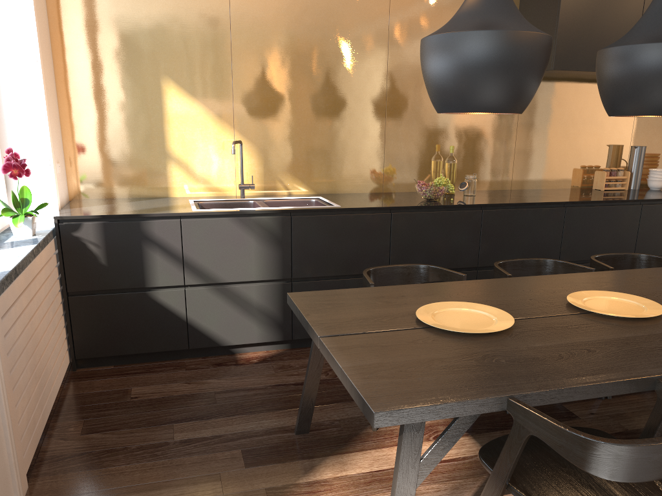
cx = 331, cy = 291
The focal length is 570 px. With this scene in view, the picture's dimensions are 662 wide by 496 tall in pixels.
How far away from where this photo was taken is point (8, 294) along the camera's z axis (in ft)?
7.02

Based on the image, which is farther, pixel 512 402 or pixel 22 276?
pixel 22 276

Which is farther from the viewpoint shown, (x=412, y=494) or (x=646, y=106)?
(x=646, y=106)

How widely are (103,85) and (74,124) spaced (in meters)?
0.30

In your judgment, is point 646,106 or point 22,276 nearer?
point 646,106

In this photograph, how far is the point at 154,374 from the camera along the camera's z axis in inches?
127

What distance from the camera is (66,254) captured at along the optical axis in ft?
10.1

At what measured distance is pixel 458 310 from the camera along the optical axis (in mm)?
2221

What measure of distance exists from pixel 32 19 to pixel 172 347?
1.88 meters

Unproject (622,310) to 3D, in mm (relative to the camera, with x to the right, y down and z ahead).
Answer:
(1143, 79, 2244)

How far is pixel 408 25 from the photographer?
3924mm

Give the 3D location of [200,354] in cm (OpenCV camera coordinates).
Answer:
(-79, 38, 347)

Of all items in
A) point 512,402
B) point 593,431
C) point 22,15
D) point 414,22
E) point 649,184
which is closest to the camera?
point 512,402

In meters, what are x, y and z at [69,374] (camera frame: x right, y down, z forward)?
(-1.47, 0.47, 3.21)

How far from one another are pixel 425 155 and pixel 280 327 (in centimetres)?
173

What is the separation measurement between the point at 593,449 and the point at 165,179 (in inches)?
125

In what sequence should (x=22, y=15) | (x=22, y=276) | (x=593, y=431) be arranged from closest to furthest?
(x=593, y=431) < (x=22, y=276) < (x=22, y=15)

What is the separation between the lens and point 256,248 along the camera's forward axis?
3.35 m

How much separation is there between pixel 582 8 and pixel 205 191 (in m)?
2.75

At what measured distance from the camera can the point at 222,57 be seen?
3.66 m

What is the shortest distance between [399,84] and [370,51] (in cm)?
31

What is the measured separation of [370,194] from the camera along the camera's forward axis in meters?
4.07

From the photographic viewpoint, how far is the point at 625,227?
4026mm
